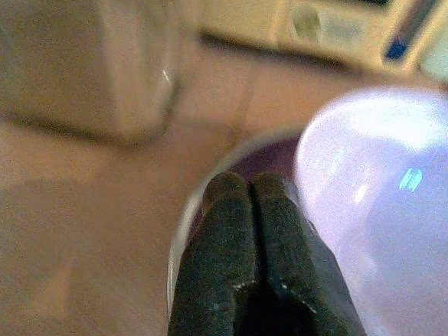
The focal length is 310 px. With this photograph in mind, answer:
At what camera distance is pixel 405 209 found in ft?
0.564

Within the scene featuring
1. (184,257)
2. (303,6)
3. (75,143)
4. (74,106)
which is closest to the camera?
(184,257)

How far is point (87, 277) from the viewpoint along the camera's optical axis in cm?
14.4

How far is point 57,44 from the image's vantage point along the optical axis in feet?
0.457

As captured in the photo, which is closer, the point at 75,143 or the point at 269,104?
the point at 75,143

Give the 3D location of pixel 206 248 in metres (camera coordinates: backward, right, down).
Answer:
(-0.061, -0.003, 0.016)

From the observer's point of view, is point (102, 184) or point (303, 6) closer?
point (102, 184)

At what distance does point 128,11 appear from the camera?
0.131 m

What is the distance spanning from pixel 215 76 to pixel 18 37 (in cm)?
14.7

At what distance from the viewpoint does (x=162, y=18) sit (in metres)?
0.151

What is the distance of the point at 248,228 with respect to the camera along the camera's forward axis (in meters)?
0.065

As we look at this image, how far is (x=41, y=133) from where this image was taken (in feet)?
0.652

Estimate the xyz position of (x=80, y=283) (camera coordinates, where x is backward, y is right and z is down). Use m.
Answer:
(-0.142, -0.066, 0.054)

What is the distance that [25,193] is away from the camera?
170mm

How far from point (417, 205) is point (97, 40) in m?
0.185

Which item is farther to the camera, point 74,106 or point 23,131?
point 23,131

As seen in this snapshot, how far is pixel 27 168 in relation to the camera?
18.1 cm

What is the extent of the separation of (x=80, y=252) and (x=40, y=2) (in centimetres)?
11.2

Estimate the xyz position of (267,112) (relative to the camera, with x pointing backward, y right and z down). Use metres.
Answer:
(-0.239, 0.033, -0.044)

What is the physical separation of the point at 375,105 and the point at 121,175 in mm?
148

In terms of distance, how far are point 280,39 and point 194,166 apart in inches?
5.57

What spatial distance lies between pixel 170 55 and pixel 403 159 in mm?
144

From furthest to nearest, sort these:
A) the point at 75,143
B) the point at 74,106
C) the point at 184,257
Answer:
the point at 75,143, the point at 74,106, the point at 184,257
